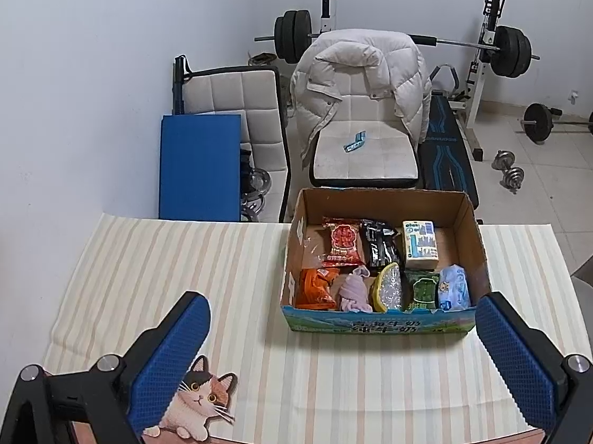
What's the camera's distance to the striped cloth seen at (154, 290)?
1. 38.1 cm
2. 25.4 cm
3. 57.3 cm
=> 3. 57.3 cm
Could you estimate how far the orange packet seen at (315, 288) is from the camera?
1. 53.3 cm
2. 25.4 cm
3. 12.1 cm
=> 1. 53.3 cm
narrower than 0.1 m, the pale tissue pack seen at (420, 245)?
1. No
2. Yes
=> 2. Yes
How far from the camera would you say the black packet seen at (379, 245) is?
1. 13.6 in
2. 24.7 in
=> 2. 24.7 in
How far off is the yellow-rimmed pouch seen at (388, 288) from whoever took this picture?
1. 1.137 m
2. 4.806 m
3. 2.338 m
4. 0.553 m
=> 4. 0.553 m
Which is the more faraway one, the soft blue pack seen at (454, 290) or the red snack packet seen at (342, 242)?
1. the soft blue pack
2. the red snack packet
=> 2. the red snack packet
